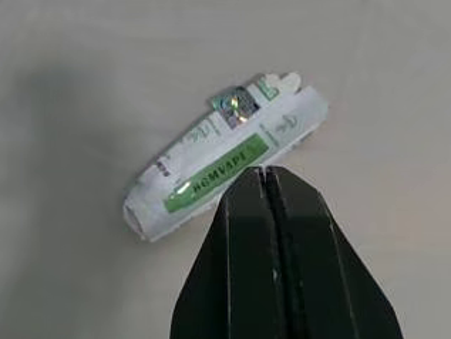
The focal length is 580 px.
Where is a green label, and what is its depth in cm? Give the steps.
Position in the image: (226, 161)
Opposite edges: (166, 210), (262, 141)
Apparent size = sqrt((262 - 166)^2 + (210 - 141)^2) = 118 px
True size ≈ 6.5 cm
Depth = focal length * true size / apparent size = 580 * 6.5 / 118 = 31.9 cm
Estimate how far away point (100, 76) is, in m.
0.365
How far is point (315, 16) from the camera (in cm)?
36.7
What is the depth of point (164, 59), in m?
0.365
